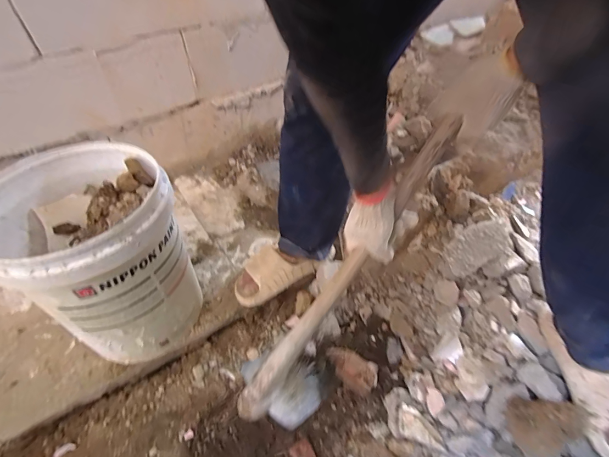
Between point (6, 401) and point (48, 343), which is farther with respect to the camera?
point (48, 343)

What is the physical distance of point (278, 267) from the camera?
805mm

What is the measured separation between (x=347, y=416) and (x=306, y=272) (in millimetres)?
345

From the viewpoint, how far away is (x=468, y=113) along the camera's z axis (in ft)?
1.633

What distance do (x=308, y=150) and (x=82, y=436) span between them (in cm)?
76.3

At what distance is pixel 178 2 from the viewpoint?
34.49 inches

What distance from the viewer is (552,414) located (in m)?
0.581

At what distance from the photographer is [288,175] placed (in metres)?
0.672

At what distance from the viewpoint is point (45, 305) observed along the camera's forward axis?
528mm

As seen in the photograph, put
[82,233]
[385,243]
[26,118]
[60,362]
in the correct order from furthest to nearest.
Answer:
[26,118] > [60,362] > [82,233] > [385,243]

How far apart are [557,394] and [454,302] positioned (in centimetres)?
24.6

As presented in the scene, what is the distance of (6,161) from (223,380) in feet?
2.555

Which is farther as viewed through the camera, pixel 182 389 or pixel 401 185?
pixel 182 389

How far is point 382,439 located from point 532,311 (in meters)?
0.430

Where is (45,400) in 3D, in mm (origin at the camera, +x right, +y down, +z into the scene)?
(-529, 352, 661)

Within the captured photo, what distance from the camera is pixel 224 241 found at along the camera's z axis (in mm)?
958

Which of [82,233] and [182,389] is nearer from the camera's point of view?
[82,233]

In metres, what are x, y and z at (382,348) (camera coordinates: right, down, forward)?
(0.193, 0.300, 0.815)

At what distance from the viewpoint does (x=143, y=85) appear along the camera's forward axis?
93.6 centimetres

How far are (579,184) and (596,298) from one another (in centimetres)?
21.9

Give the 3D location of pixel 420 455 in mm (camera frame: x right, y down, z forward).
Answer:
(247, 482, 682)

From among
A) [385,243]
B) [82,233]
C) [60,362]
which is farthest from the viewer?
[60,362]

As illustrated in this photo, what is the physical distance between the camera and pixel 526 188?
3.386ft
